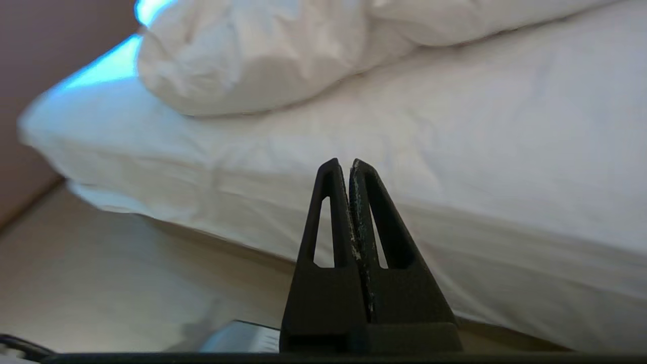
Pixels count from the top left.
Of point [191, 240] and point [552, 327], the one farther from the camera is point [191, 240].
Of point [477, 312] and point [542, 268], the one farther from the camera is point [477, 312].
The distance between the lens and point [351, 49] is 21.3 inches.
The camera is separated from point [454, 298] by 19.0 inches.
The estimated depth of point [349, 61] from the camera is 21.7 inches.
